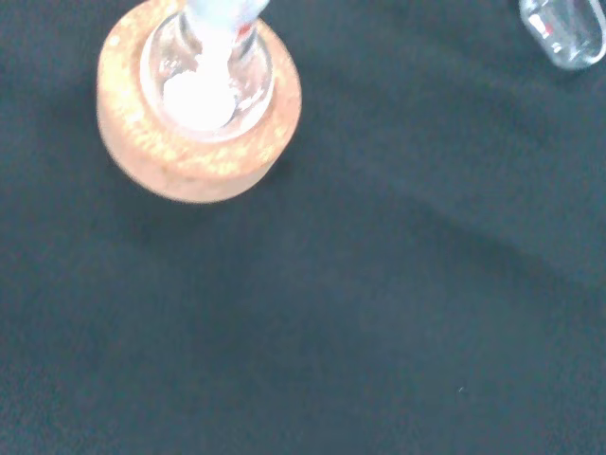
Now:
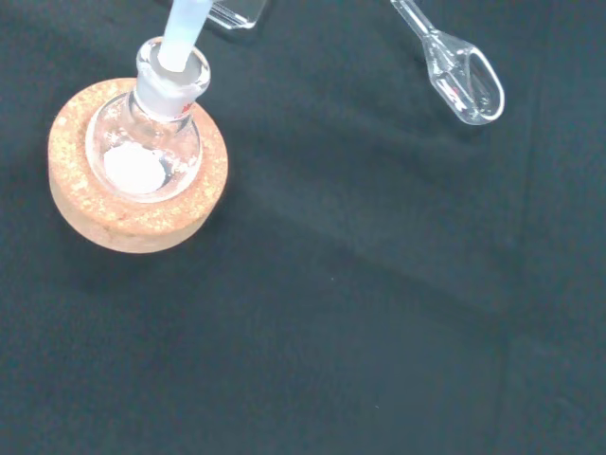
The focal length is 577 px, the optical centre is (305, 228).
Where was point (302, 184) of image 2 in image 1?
[379, 130]
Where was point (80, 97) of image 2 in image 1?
[135, 13]
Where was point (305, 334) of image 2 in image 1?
[382, 302]
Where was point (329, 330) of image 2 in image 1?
[408, 298]
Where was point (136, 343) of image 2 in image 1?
[195, 306]
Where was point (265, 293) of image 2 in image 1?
[337, 254]
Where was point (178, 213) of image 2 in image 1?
[245, 155]
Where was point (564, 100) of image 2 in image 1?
out of view
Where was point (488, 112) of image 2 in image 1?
[588, 53]
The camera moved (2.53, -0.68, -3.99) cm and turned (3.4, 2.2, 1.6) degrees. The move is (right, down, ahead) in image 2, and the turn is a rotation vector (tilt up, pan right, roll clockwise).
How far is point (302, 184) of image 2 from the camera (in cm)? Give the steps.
Same point in image 1: (379, 130)
Lens distortion: small
With the camera's turn undone = (379, 130) rotated by (-3.4, -2.2, -1.6) degrees = (354, 164)
Disparity in x = 354 - 302 = 52 px
Pixels from centre = 354 - 305 = 49 px
Depth = (focal length × move right - pixels from centre × move ahead) / disparity = (577 × 2.53 - 49 × (-3.99)) / 52 = (1459.81 - (-195.51)) / 52 = 1655.32 / 52 = 31.8 cm
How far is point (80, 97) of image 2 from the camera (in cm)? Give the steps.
Same point in image 1: (135, 13)
Lens distortion: small
With the camera's turn undone = (135, 13) rotated by (-3.4, -2.2, -1.6) degrees = (109, 54)
Disparity in y = 54 - 97 = -43 px
Pixels from centre = 54 - 228 = -174 px
Depth = (focal length × move down - pixels from centre × move ahead) / disparity = (577 × (-0.68) - (-174) × (-3.99)) / (-43) = (-392.36 - 694.26) / (-43) = -1086.62 / (-43) = 25.3 cm
